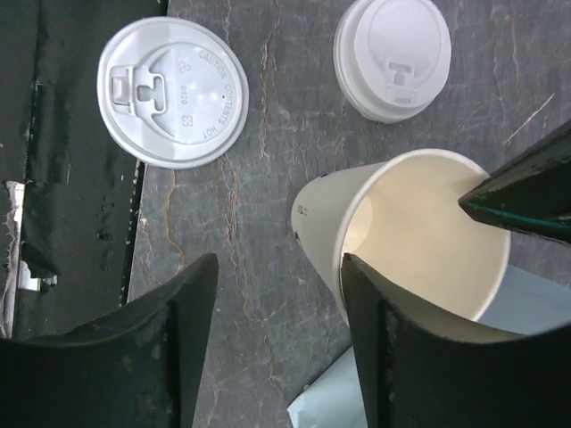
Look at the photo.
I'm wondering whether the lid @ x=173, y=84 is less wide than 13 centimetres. Yes
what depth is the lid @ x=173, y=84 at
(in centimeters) 20.7 centimetres
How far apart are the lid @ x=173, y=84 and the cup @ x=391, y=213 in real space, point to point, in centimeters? 15.5 centimetres
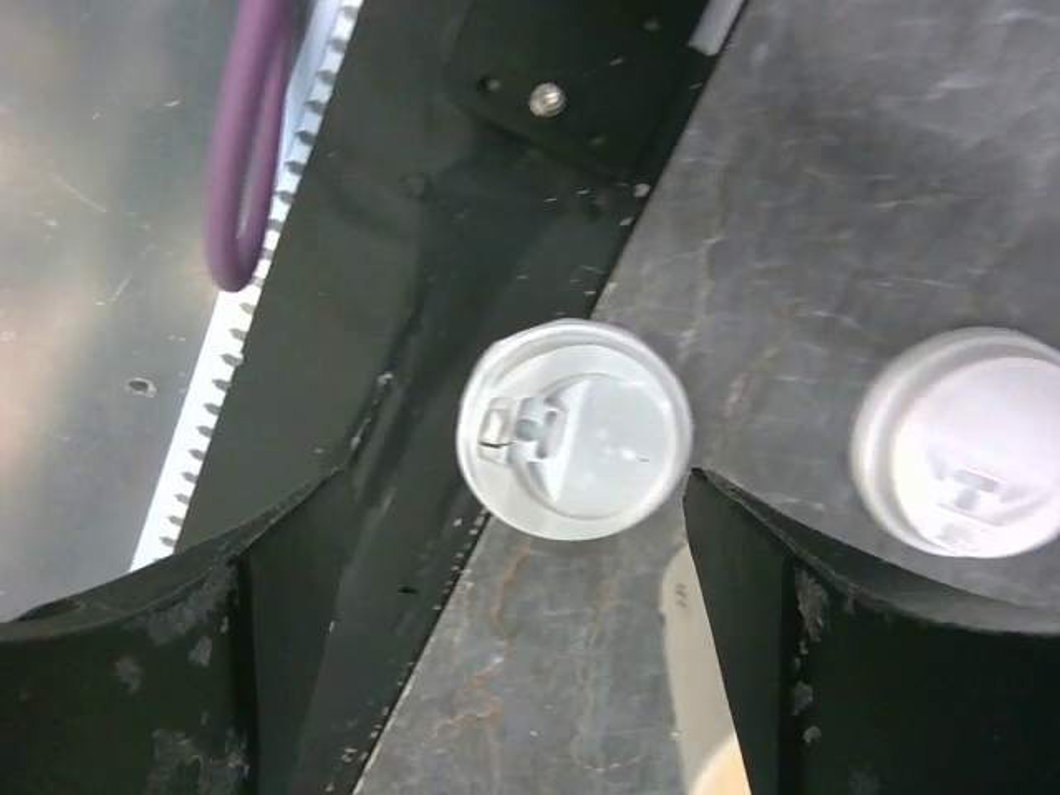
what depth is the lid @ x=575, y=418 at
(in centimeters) 24.5 centimetres
